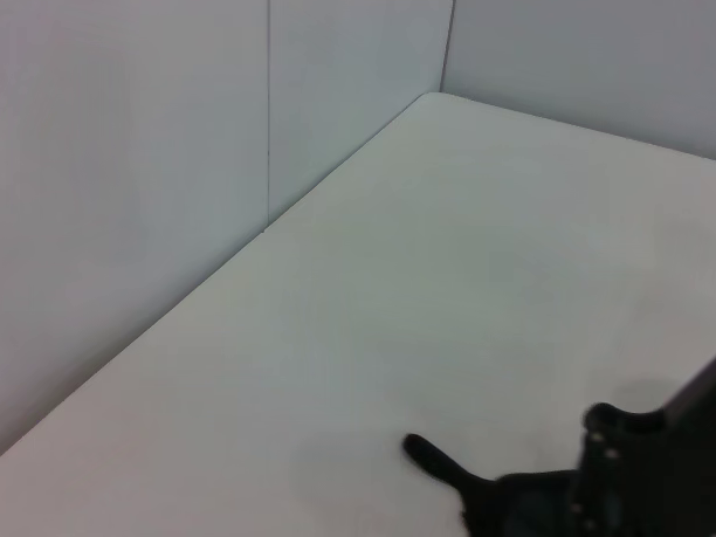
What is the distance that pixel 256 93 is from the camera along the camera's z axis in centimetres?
52.7

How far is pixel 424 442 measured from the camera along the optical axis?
0.437 m

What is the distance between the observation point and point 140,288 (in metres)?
0.488

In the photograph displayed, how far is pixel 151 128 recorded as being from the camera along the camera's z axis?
1.436ft

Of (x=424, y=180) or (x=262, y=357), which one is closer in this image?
(x=262, y=357)

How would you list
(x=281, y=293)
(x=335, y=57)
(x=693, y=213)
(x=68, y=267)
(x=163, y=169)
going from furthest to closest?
(x=693, y=213)
(x=335, y=57)
(x=281, y=293)
(x=163, y=169)
(x=68, y=267)

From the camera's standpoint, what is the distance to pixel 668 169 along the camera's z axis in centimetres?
76.7

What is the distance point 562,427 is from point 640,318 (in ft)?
0.474

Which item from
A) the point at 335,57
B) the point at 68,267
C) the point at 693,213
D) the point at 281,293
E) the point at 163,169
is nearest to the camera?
the point at 68,267

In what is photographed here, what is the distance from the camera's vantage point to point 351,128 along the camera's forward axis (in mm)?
707

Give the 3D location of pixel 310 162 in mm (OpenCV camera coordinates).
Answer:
(-43, -98, 652)

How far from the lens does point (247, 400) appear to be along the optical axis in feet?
1.493

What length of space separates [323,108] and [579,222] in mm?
257

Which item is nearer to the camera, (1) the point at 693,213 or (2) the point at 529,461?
(2) the point at 529,461

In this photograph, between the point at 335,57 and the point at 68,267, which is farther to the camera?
the point at 335,57

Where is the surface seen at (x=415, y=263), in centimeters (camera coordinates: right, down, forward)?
(4.8, -0.4, 59.1)

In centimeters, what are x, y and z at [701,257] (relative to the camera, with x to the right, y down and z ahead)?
(30.0, -0.9, 63.1)

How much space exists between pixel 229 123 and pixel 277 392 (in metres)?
0.195

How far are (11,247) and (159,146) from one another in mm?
114

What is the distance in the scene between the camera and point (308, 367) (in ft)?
1.587

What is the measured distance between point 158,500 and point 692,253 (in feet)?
1.616

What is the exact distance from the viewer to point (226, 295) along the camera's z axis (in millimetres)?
538

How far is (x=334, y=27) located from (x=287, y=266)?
0.204m
